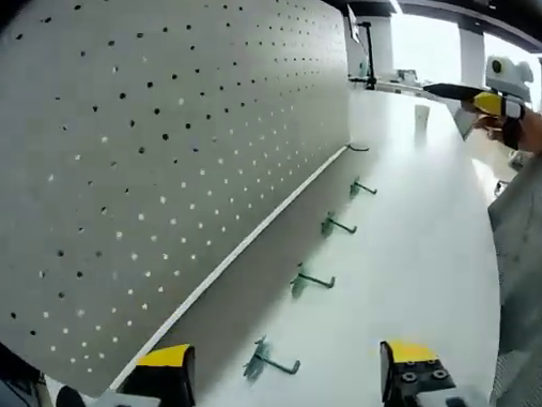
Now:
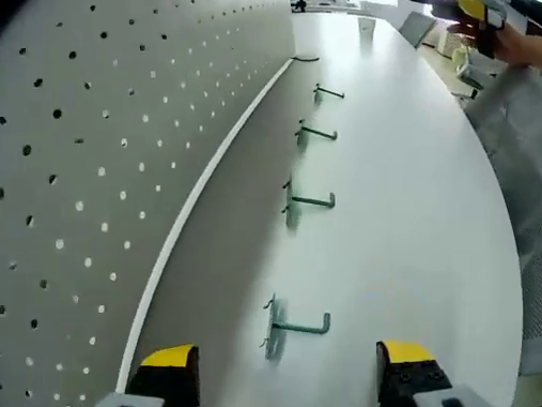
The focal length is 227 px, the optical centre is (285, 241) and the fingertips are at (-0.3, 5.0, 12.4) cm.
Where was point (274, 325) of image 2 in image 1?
[256, 356]
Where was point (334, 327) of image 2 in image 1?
[301, 372]
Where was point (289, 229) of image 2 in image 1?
[292, 297]
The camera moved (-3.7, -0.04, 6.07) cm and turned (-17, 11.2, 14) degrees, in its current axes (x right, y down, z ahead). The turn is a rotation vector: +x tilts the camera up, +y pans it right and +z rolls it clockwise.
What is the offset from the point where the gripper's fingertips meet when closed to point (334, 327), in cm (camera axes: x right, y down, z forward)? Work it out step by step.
Same point in image 1: (301, 372)
Lens distortion: large, but it mostly cancels out here
Without the rotation = (301, 372) rotated by (17, -11.2, -14) degrees = (277, 292)
Parallax in x = 277 − 334 = -57 px
Pixels from centre = 277 − 285 = -8 px
Depth = (focal length × move right − pixels from centre × move ahead) / parallax = (227 × (-3.7) − (-8) × 6.07) / (-57) = (-839.9 − (-48.56)) / (-57) = -791.34 / (-57) = 13.9 cm
Right of the camera ≈ 3.2 cm
Down from the camera ≈ 5.6 cm
From the fingertips = (right, down, depth) − fingertips = (3.2, 5.6, 13.9) − (-0.3, 5.0, 12.4) = (3.5, 0.6, 1.5) cm
Is that point where the fingertips would close? maybe
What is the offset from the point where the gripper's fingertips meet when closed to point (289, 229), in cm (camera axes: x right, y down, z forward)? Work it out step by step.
Same point in image 1: (292, 297)
Lens distortion: small
Without the rotation = (292, 297) rotated by (17, -11.2, -14) degrees = (253, 231)
Parallax in x = 253 − 289 = -36 px
Pixels from centre = 253 − 285 = -32 px
Depth = (focal length × move right − pixels from centre × move ahead) / parallax = (227 × (-3.7) − (-32) × 6.07) / (-36) = (-839.9 − (-194.24)) / (-36) = -645.66 / (-36) = 17.9 cm
Right of the camera = (x − centre x) × depth / focal length = (289 − 285) × 17.9 / 227 = 0.3 cm
Down from the camera = (y − centre y) × depth / focal length = (229 − 241) × 17.9 / 227 = -0.9 cm
From the fingertips = (right, down, depth) − fingertips = (0.3, -0.9, 17.9) − (-0.3, 5.0, 12.4) = (0.6, -5.9, 5.5) cm
Is that point where the fingertips would close? no
